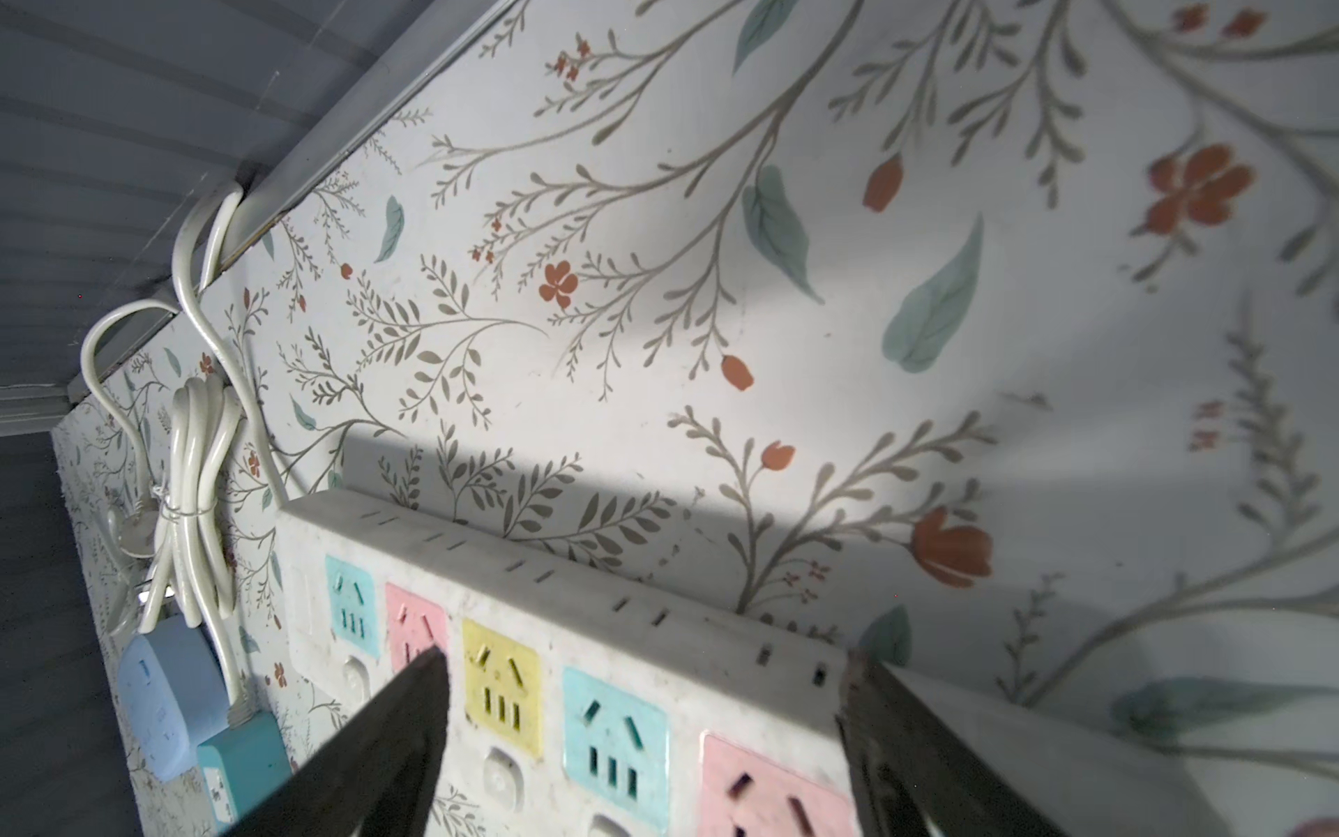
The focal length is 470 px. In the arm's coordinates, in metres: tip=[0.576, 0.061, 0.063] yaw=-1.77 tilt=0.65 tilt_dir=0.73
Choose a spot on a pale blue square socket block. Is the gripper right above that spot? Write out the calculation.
Pale blue square socket block: at (616, 730)
Spot straight below the gripper: (726, 578)
Gap right in the picture ≈ -0.020 m
Gap up in the picture ≈ -0.035 m
Picture right, in the arm's axes = (cos(yaw), sin(yaw)) = (cos(-1.77), sin(-1.77)) = (-0.198, -0.980)
Picture up, in the arm's axes = (-sin(yaw), cos(yaw)) = (0.980, -0.198)
Move = gap right · picture right + gap up · picture up = -0.020 · (-0.198, -0.980) + (-0.035) · (0.980, -0.198) = (-0.030, 0.027) m
New position = tip + move = (0.576, 0.061) + (-0.030, 0.027) = (0.546, 0.088) m
Length of the move = √((-0.030)² + 0.027²) = 0.040 m
Lined up (within 0.02 m)? 0.040 ≥ 0.02, so no
